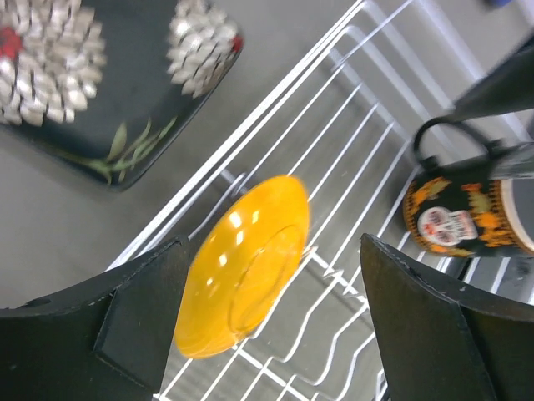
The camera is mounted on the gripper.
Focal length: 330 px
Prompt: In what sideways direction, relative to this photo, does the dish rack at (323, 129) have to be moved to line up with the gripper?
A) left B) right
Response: A) left

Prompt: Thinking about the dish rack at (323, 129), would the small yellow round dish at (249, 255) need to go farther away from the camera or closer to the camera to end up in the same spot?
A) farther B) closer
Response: A) farther

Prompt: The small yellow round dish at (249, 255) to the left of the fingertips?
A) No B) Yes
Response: B) Yes

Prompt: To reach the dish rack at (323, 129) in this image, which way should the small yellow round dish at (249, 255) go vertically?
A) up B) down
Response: A) up

